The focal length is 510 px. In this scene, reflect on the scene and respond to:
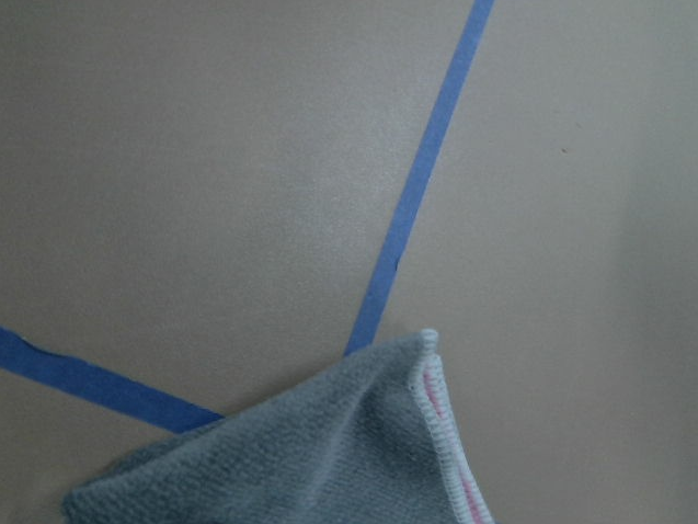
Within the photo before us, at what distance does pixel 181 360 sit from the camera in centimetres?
16.5

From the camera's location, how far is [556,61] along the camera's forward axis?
26.9 centimetres

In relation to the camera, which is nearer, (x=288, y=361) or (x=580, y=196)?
(x=288, y=361)

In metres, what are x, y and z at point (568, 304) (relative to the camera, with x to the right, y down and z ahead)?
(0.109, 0.021, 0.252)

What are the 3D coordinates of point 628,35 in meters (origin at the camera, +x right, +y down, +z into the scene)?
(0.167, -0.135, 0.302)

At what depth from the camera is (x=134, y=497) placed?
15.0 centimetres

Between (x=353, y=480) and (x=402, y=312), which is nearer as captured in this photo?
(x=353, y=480)

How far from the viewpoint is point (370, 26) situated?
0.216 m

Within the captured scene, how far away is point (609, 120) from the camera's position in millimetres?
284

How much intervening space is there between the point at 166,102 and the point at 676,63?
319 millimetres

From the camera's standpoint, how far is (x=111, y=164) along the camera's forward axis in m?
0.163

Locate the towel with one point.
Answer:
(327,455)

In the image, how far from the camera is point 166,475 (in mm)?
154

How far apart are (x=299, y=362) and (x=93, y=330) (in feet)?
0.224

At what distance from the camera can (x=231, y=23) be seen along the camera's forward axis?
0.615 ft

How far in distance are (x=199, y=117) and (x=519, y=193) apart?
0.497 feet

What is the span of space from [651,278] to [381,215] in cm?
17.6
